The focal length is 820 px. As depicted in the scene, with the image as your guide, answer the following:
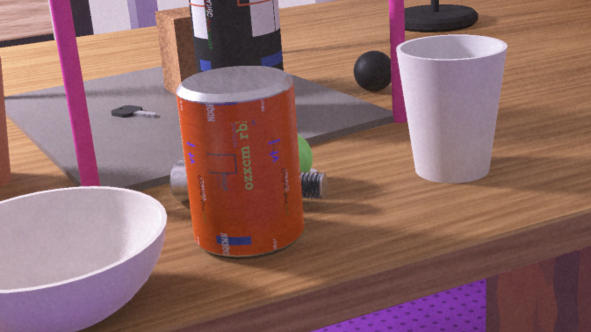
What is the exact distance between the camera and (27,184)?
2.225ft

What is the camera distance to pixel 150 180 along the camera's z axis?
0.650 meters

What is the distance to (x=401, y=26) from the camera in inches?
28.59

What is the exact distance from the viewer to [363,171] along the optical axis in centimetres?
65.1

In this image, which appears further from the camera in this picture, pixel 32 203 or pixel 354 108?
pixel 354 108

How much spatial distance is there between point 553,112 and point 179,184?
36.3 cm

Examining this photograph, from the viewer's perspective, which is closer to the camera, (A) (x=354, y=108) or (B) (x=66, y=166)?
(B) (x=66, y=166)

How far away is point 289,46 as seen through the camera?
3.575 ft

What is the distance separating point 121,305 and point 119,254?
2.59 inches

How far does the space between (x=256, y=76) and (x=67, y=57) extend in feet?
0.501

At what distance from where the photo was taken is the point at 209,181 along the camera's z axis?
1.665 feet

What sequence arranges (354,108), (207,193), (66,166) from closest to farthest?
(207,193) < (66,166) < (354,108)

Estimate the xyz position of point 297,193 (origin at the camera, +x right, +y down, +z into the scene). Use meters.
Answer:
(0.001, 0.018, 0.531)

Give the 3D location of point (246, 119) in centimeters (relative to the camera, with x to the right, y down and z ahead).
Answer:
(-2.9, -2.7, 48.9)

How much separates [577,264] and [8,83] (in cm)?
99.5

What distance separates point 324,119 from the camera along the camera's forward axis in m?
0.760

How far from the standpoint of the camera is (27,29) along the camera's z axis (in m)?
2.266
